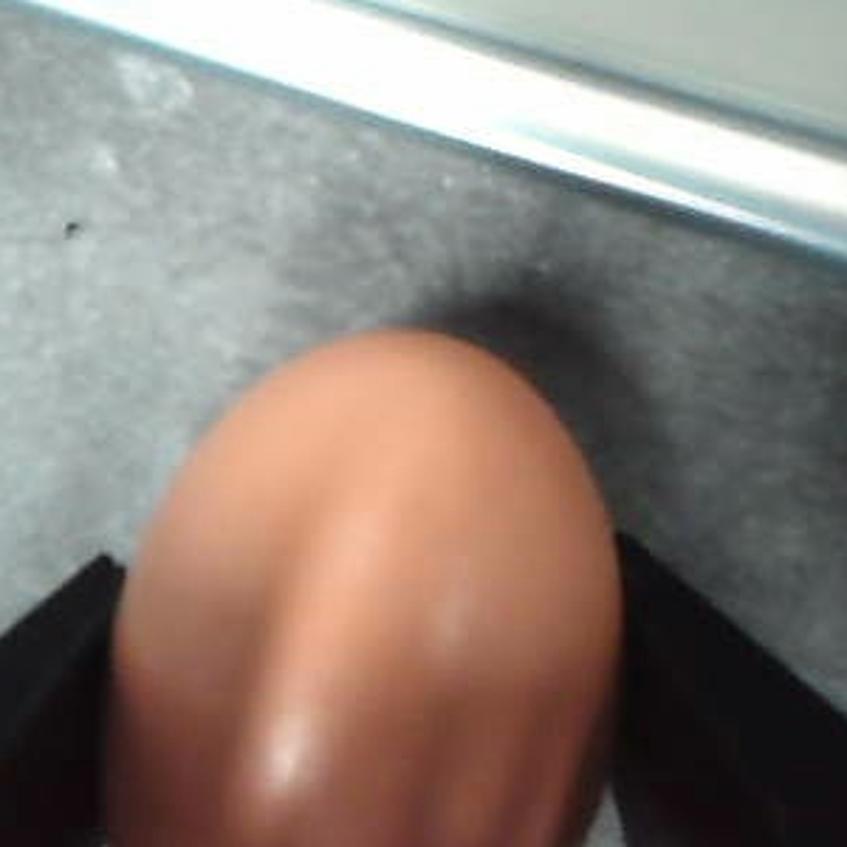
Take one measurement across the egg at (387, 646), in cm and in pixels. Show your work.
Physical size: about 3.8 cm
Opposite edges: (114, 646), (619, 646)
Apparent size = 619 - 114 = 505 px
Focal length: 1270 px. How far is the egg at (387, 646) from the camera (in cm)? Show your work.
Depth = focal length * physical size / apparent size = 1270 * 3.8 / 505 = 9.6 cm
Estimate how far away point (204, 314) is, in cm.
13.9
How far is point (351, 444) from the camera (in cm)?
9.7
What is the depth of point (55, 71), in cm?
14.7
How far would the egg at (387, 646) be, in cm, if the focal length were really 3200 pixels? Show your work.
Depth = focal length * physical size / apparent size = 3200 * 3.8 / 505 = 24.1 cm
